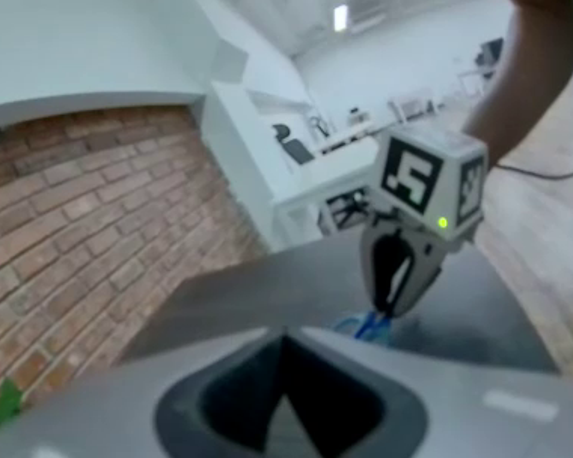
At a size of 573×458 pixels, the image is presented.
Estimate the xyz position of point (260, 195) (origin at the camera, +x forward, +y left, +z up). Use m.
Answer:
(1.125, 0.133, 0.171)

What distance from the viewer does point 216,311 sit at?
47.2 cm

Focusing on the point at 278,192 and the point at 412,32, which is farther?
the point at 412,32

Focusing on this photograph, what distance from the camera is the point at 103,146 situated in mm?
559

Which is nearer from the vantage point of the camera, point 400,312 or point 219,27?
point 400,312

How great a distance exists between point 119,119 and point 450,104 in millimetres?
5717

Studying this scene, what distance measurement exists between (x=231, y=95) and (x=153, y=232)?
0.82 metres

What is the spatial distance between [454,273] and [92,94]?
2.926 feet

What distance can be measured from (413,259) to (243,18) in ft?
11.56

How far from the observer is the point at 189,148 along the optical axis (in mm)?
931

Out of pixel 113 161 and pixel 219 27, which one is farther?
pixel 219 27

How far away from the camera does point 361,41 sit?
3.82 metres

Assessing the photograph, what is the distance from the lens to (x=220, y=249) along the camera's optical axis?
3.083ft

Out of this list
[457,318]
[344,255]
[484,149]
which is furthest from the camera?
[344,255]

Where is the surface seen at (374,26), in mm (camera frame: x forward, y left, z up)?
(3658, -1937, 4331)

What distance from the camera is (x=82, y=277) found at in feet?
1.43

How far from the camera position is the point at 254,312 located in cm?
41.3

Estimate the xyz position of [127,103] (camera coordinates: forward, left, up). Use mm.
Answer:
(608, 542, 426)

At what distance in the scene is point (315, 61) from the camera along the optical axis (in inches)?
166.18

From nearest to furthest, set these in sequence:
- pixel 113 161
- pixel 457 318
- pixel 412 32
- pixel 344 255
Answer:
pixel 457 318
pixel 344 255
pixel 113 161
pixel 412 32

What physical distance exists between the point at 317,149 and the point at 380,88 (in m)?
3.24

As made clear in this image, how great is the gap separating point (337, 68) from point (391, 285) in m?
5.35

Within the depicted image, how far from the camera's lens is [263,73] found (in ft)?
6.39
